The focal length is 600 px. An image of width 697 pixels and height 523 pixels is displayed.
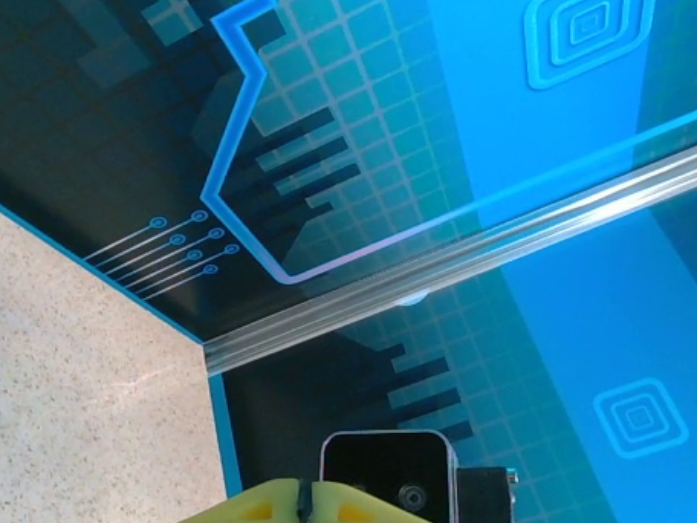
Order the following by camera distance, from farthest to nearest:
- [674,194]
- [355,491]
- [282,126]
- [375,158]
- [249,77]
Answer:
[674,194] > [375,158] > [282,126] > [249,77] > [355,491]

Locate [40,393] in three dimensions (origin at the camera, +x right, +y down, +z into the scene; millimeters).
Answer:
(-253, 108, 462)

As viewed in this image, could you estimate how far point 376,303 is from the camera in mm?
817

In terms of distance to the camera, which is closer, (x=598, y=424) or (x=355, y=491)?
(x=355, y=491)

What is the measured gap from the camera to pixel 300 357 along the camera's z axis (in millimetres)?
836

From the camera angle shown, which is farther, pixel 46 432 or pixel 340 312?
pixel 340 312

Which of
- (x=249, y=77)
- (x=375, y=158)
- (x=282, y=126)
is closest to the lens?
(x=249, y=77)

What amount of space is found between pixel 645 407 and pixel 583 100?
341 mm

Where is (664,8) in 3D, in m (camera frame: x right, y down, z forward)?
(0.287, -0.230, 0.581)

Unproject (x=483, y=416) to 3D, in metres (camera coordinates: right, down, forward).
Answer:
(0.163, 0.188, 0.724)

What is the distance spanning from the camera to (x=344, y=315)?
82.4cm

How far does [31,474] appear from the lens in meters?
0.416

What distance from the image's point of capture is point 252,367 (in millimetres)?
852

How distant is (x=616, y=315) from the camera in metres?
0.730

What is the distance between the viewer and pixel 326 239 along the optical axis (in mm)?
731

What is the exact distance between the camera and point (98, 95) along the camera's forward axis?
48.0cm

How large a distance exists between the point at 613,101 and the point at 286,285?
433mm

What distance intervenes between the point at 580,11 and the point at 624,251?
1.055ft

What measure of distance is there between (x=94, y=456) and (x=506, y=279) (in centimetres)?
54.1

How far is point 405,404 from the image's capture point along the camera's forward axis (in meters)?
0.760

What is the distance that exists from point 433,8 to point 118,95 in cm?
27.0

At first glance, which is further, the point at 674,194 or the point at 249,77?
the point at 674,194

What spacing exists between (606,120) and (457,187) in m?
0.172
